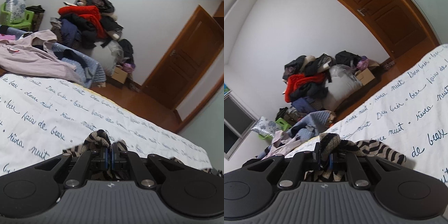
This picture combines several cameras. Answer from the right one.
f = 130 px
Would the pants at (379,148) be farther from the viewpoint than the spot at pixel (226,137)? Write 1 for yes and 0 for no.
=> 0
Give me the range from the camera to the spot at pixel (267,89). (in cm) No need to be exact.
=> About 246 centimeters.
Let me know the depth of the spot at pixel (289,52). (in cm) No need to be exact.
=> 199 centimeters, roughly.
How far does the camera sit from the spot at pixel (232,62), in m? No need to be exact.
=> I'd say 2.20 meters.
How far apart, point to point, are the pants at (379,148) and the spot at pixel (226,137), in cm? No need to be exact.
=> About 260 centimeters apart.
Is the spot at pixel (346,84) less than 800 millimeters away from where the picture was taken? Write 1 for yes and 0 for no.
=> 0
